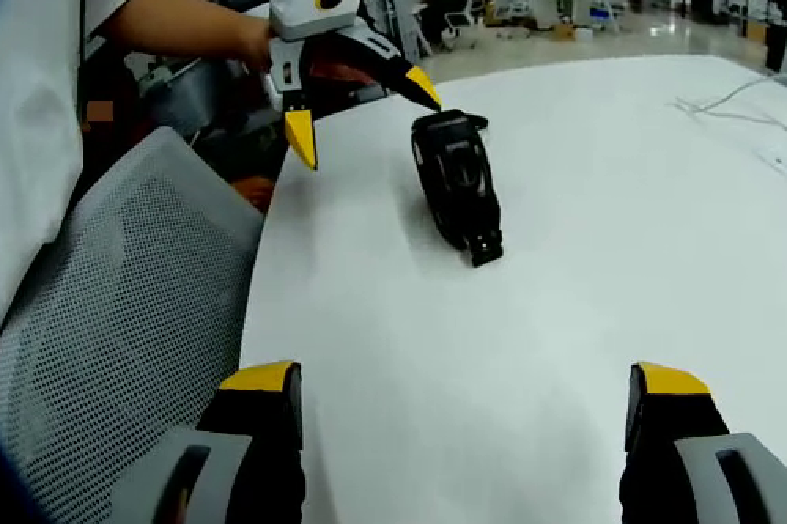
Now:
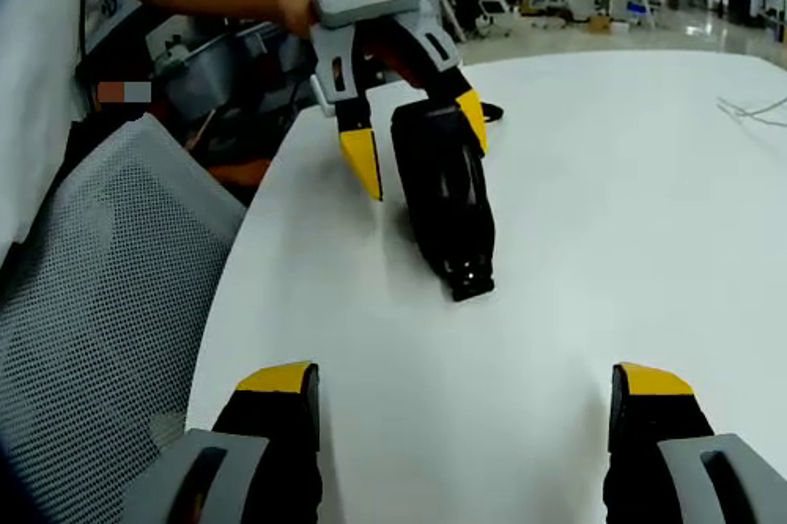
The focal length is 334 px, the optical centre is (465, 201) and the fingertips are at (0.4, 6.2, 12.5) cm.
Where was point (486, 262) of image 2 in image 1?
[496, 234]
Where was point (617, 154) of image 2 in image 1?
[587, 150]
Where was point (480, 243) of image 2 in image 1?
[490, 221]
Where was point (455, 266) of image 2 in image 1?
[471, 239]
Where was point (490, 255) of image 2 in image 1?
[498, 229]
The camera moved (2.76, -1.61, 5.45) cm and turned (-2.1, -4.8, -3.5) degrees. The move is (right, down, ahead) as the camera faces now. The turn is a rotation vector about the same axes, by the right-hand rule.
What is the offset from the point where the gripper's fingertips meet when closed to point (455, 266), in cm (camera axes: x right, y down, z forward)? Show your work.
Match in image 1: (471, 239)
Lens distortion: small
With the camera's turn undone = (471, 239) rotated by (2.1, 4.8, 3.5) degrees = (497, 228)
Parallax in x = 497 - 455 = 42 px
Pixels from centre = 497 - 465 = 32 px
Depth = (focal length · move right - pixels from centre · move ahead) / parallax = (334 · 2.76 - 32 · 5.45) / 42 = (921.84 - 174.4) / 42 = 747.44 / 42 = 17.8 cm
Right of the camera = (x - centre x) · depth / focal length = (455 - 465) · 17.8 / 334 = -0.5 cm
Down from the camera = (y - centre y) · depth / focal length = (266 - 201) · 17.8 / 334 = 3.5 cm
From the fingertips = (right, down, depth) - fingertips = (-0.5, 3.5, 17.8) - (0.4, 6.2, 12.5) = (-0.9, -2.7, 5.3) cm
Would the fingertips close on that exact spot? no
